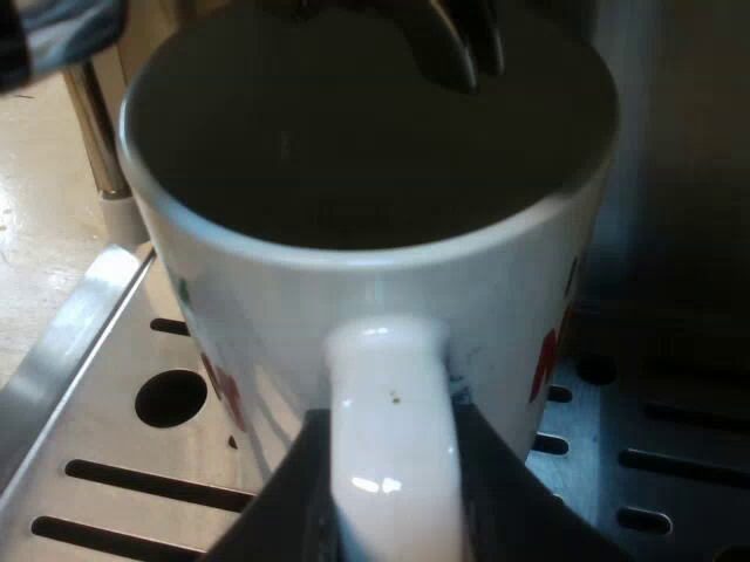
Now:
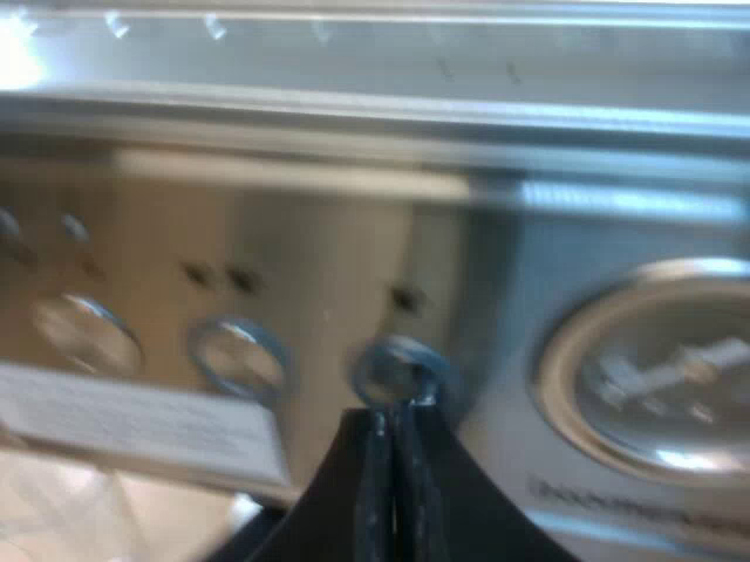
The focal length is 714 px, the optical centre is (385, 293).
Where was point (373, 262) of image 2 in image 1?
out of view
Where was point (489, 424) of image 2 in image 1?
out of view
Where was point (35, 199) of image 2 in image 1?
out of view
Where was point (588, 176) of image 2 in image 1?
out of view
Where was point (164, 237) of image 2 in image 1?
out of view
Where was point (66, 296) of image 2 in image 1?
out of view
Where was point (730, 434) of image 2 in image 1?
out of view
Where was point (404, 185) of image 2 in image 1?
out of view
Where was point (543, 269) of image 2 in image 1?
out of view
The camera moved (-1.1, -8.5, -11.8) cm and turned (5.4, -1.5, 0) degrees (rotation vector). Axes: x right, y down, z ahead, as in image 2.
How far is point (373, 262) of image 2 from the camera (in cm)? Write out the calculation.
Match in image 1: out of view, so can't triangulate
Depth ≈ 10.9 cm
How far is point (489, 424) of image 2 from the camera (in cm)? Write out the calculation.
Match in image 1: out of view, so can't triangulate
Depth ≈ 12.4 cm
